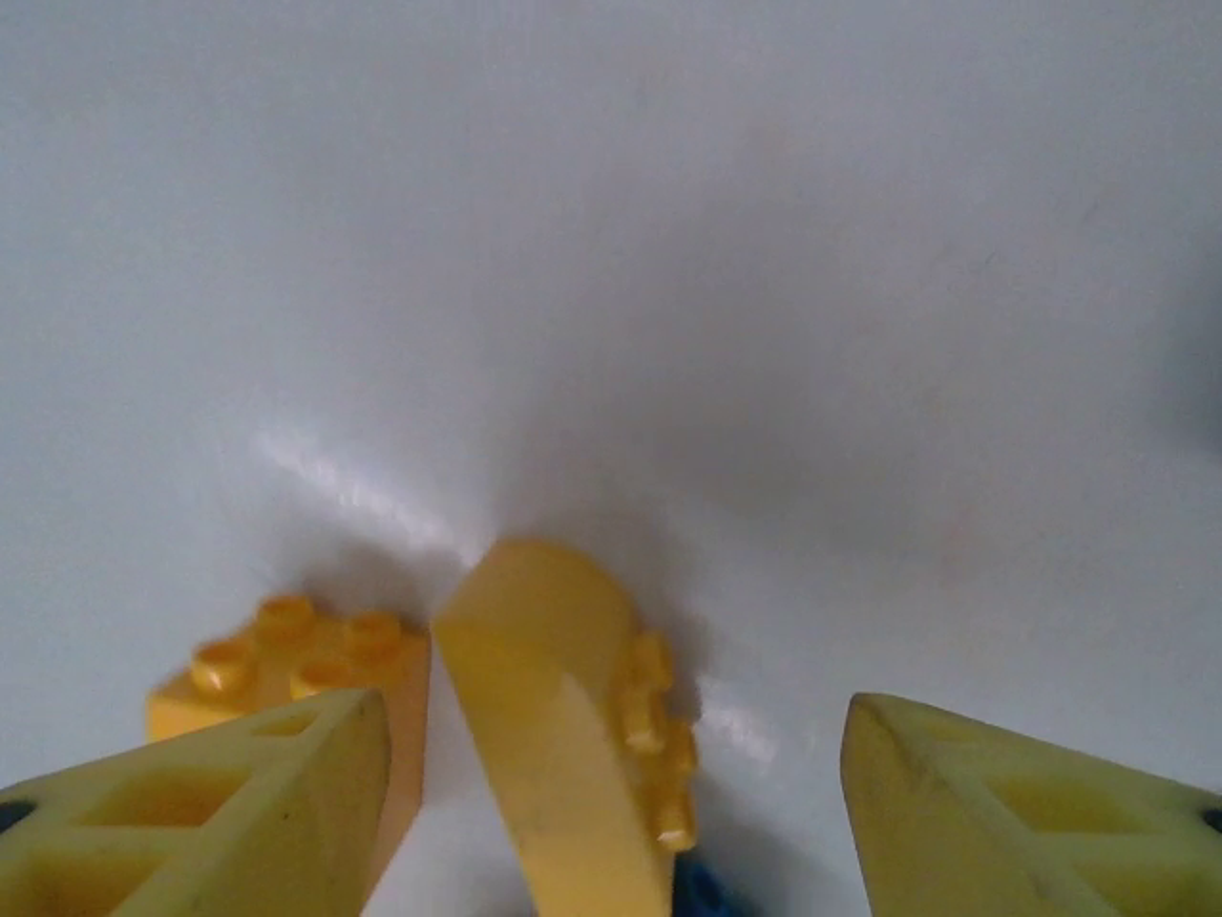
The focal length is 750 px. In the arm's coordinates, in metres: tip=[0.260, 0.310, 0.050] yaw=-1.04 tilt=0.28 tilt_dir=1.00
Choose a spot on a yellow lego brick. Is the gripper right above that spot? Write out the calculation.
Yellow lego brick: at (558, 677)
Spot straight below the gripper: (627, 686)
Gap right in the picture ~ -0.008 m
Gap up in the picture ~ 0.004 m
Picture right, in the arm's axes = (cos(yaw), sin(yaw)) = (cos(-1.04), sin(-1.04)) = (0.506, -0.862)
Picture up, in the arm's axes = (-sin(yaw), cos(yaw)) = (0.862, 0.506)
Move = gap right * picture right + gap up * picture up = -0.008 * (0.506, -0.862) + 0.004 * (0.862, 0.506) = (-0.001, 0.009) m
Target = tip + move = (0.260, 0.310) + (-0.001, 0.009) = (0.259, 0.319) m
Distance to move = sqrt((-0.001)**2 + 0.009**2) = 0.009 m
Lined up (within 0.02 m)? 0.009 < 0.02, so yes
